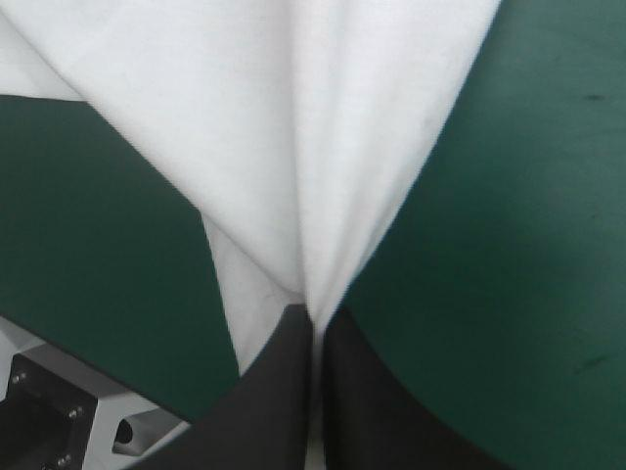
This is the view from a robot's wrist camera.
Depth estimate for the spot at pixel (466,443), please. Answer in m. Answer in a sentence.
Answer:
The depth of the spot at pixel (466,443) is 0.07 metres.
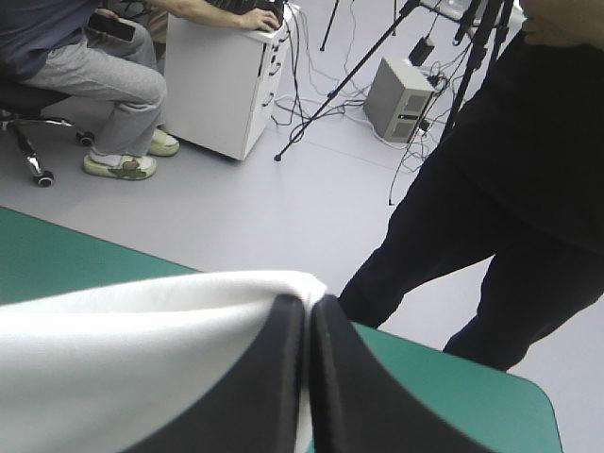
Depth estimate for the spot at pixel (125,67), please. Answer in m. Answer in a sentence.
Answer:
The depth of the spot at pixel (125,67) is 1.37 metres.
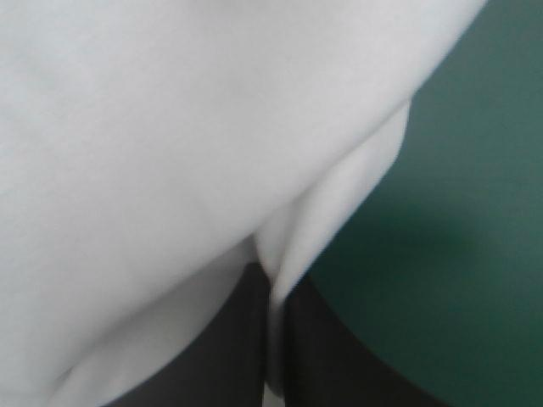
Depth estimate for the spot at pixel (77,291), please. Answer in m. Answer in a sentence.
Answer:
The depth of the spot at pixel (77,291) is 0.12 metres.
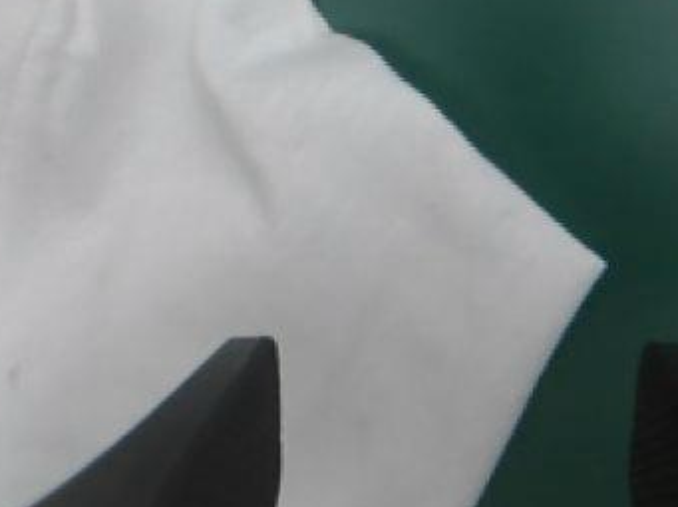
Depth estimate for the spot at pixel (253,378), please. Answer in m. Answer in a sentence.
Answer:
The depth of the spot at pixel (253,378) is 0.11 metres.
